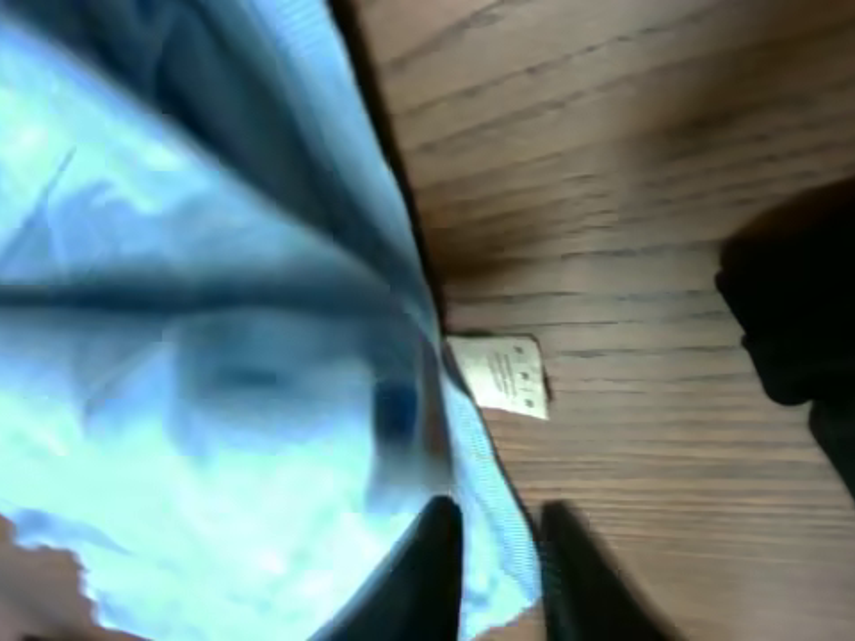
<question>Along the approach direction, how far must the gripper still advance to reach the small white label seen at x=508, y=378? (Unit: millimeters) Just the number.</question>
<answer>69</answer>
